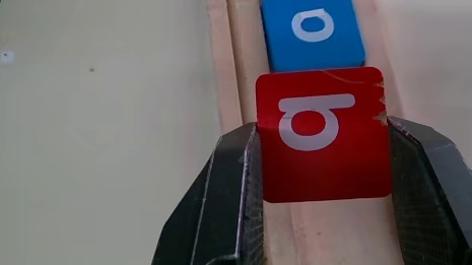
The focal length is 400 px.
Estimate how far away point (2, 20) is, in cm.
14.7
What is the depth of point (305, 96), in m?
0.098
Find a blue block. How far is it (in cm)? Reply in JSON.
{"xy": [313, 34], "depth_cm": 13.2}
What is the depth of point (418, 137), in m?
0.083
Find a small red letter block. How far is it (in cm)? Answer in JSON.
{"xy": [322, 118], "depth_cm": 9.5}
